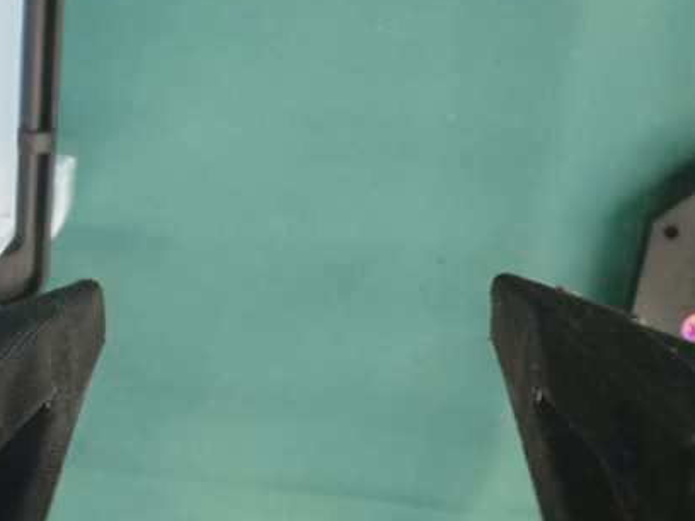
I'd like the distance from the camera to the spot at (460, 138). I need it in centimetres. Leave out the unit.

38.4

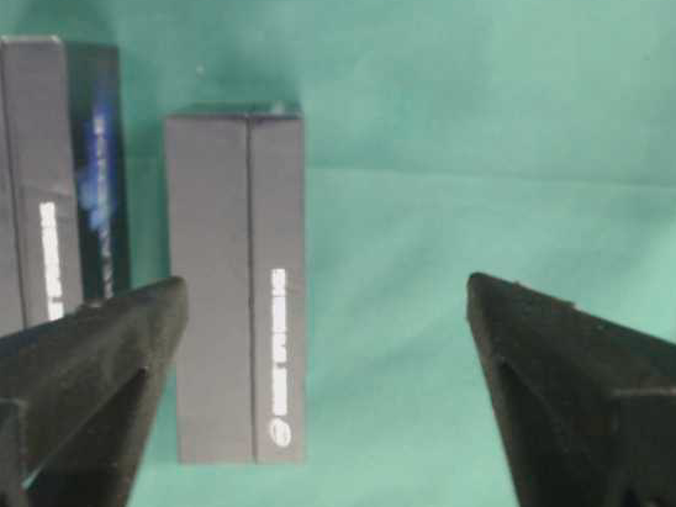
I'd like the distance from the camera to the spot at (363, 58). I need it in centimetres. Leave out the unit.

38.0

